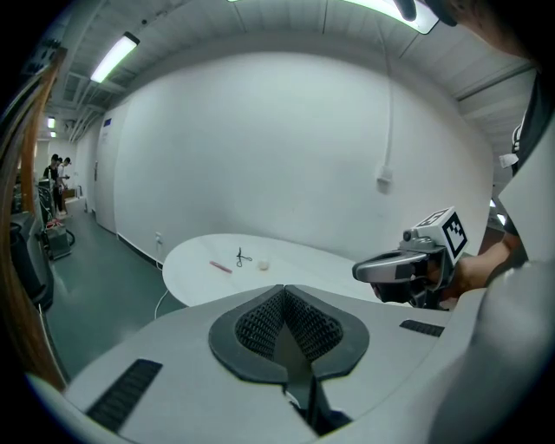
Q1. What depth does the camera see the surface at (322, 113) at?
A1. ~26.7 in.

Q2. Roughly how much farther back than the stick @ (220, 267) is the surface at (256, 127)?
A2. ~11.2 in.

Q3. Estimate the true distance between the surface at (291, 323) and the stick @ (220, 267).
A3. ~17.9 in.

Q4. Distance from the surface at (268, 153) to the surface at (381, 241)?
A4. ~38.5 in.

Q5. Between the surface at (358, 225) and the surface at (291, 323), what's closest to the camera?
A5. The surface at (291, 323).

Q6. At what distance from the camera does the surface at (381, 241) appear?
A6. ~31.2 in.

Q7. Can you measure the surface at (322, 113) to the surface at (256, 127)?
A7. ~17.2 in.

Q8. What's the depth to the surface at (268, 153)?
A8. ~30.6 in.

